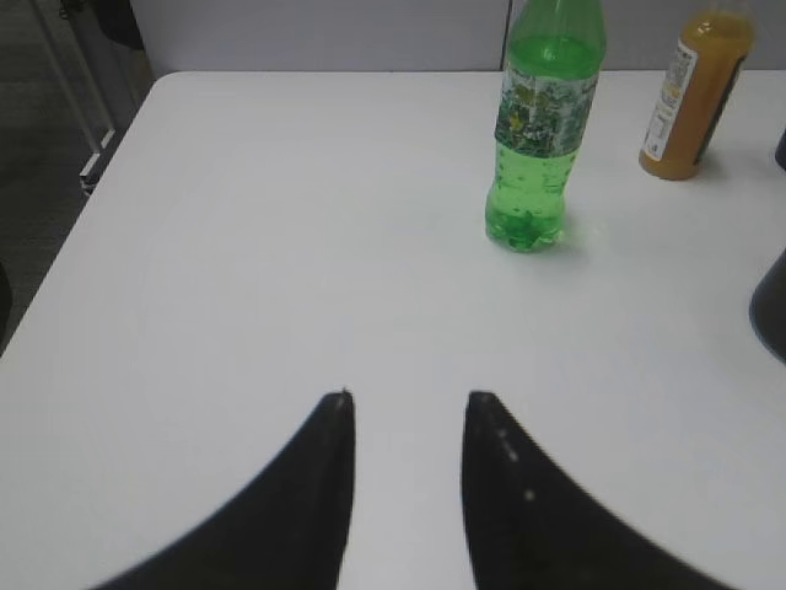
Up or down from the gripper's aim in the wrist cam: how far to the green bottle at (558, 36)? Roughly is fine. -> It's 81 millimetres up.
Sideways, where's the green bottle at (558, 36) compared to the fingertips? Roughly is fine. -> Should be 96 millimetres right.
